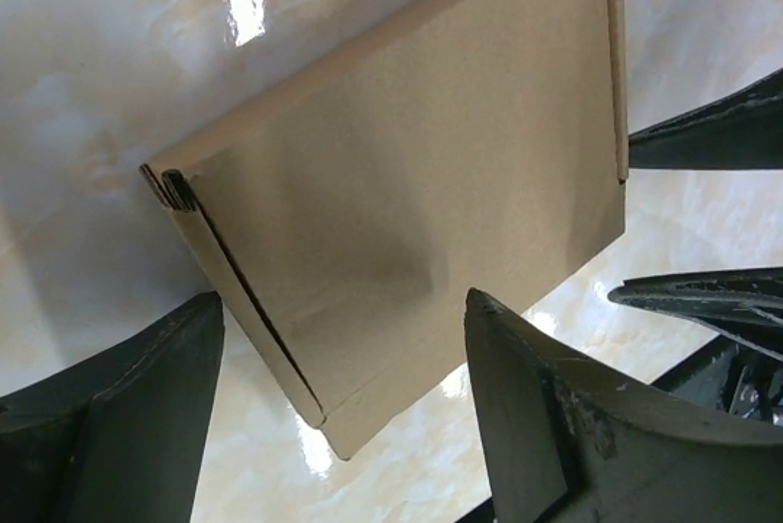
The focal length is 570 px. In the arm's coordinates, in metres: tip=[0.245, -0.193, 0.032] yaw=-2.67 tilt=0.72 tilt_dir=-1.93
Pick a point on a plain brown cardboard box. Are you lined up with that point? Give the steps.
Plain brown cardboard box: at (441, 159)
Spot straight below the gripper: (341, 307)
Offset right in the picture ≈ 0.024 m
Offset up in the picture ≈ 0.038 m
Picture right, in the arm's axes = (cos(yaw), sin(yaw)) = (cos(-2.67), sin(-2.67)) = (-0.891, -0.454)
Picture up, in the arm's axes = (-sin(yaw), cos(yaw)) = (0.454, -0.891)
Move = offset right × picture right + offset up × picture up = 0.024 × (-0.891, -0.454) + 0.038 × (0.454, -0.891) = (-0.004, -0.045) m
Goal = tip + move = (0.245, -0.193) + (-0.004, -0.045) = (0.241, -0.238) m
Distance to move = √((-0.004)² + (-0.045)²) = 0.045 m
Lined up (within 0.02 m)? 0.045 ≥ 0.02, so no
